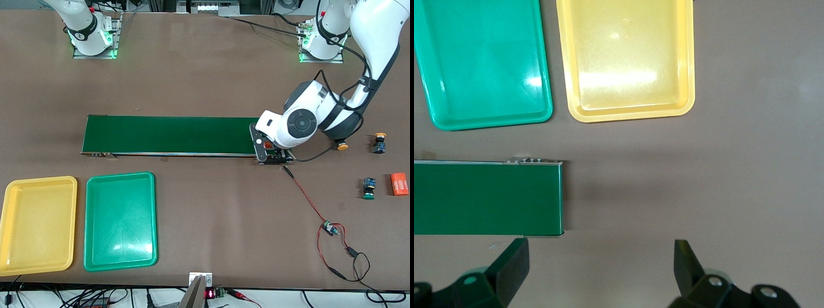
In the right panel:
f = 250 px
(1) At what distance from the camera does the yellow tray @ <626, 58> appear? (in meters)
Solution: About 0.519 meters from the camera.
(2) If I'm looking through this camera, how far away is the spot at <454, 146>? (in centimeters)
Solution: The spot at <454, 146> sits about 54.2 centimeters away.
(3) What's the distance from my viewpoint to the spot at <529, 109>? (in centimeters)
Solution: 53.2 centimeters from the camera.
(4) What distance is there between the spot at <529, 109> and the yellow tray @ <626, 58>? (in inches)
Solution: The distance is about 9.2 inches.
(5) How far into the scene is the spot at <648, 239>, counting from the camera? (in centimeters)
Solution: The camera is 59.9 centimeters from the spot at <648, 239>.
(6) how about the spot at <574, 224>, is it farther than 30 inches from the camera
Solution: No
